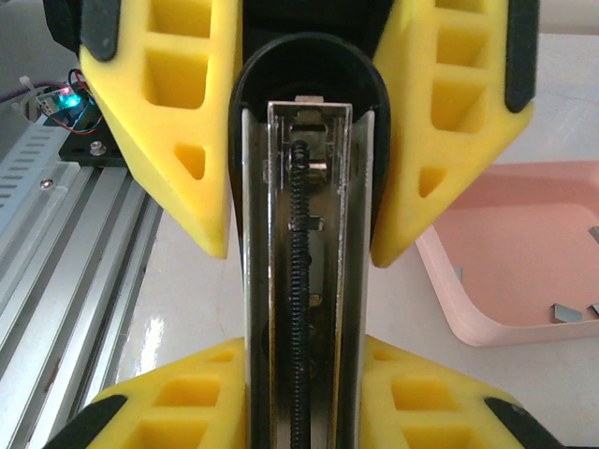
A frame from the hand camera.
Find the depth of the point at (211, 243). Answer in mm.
64 mm
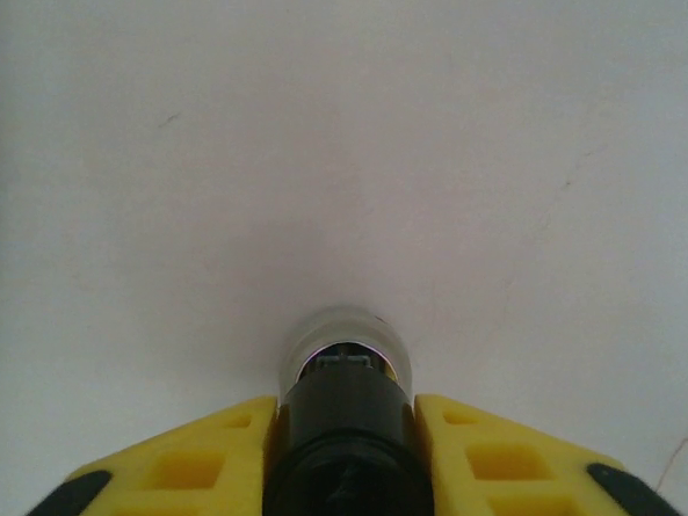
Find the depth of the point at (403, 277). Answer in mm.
139 mm
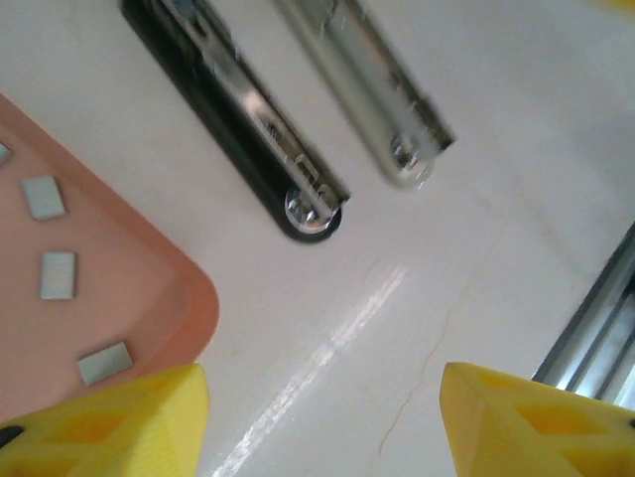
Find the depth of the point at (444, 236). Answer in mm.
251 mm
